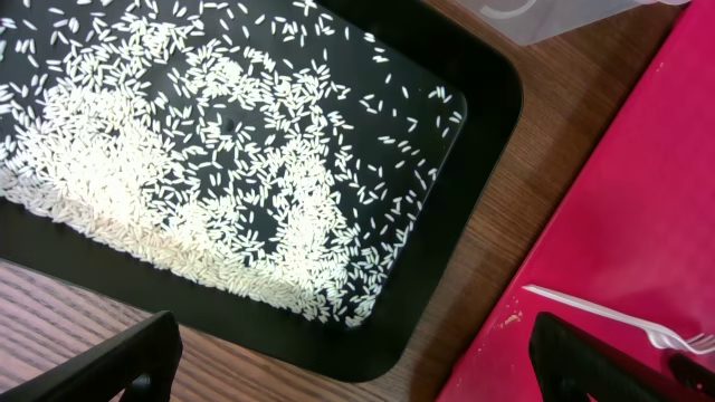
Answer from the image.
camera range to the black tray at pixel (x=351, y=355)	21 cm
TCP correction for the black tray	0 cm left and 10 cm down
